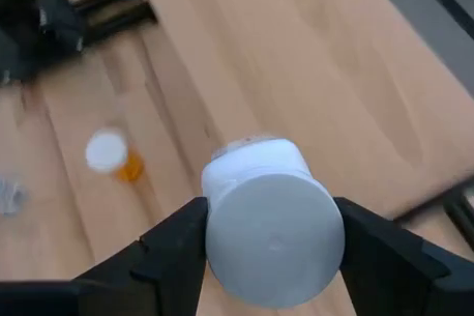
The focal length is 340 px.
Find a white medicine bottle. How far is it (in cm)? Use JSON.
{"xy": [272, 223], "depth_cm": 9.0}
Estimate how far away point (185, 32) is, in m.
0.314
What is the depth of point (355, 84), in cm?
28.1
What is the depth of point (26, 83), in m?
0.481
